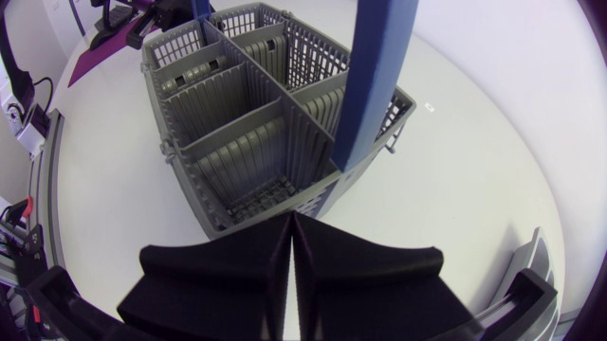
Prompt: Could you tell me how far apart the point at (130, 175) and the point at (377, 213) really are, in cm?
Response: 29.9

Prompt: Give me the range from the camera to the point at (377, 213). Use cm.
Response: 21.2

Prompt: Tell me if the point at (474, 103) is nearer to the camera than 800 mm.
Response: Yes.

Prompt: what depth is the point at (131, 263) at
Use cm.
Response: 16.3

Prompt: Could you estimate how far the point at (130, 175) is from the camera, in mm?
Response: 215

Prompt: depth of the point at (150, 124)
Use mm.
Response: 255

